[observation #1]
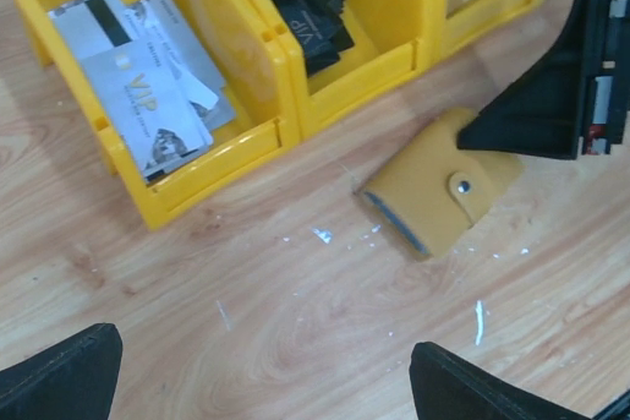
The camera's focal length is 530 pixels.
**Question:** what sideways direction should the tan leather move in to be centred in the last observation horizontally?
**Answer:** left

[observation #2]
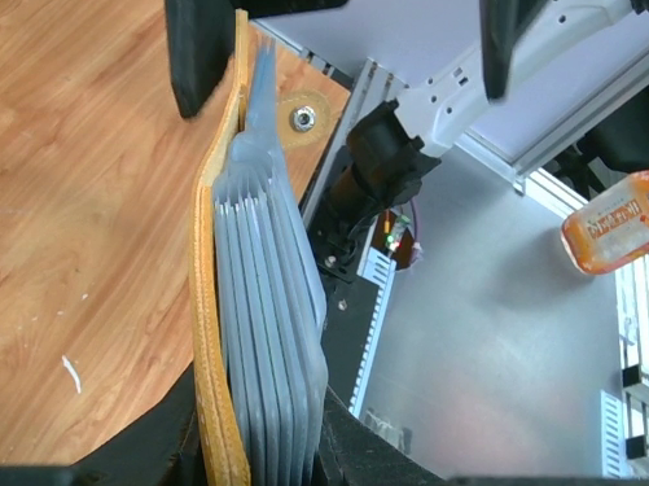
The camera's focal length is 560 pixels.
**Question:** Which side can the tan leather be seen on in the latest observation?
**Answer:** left

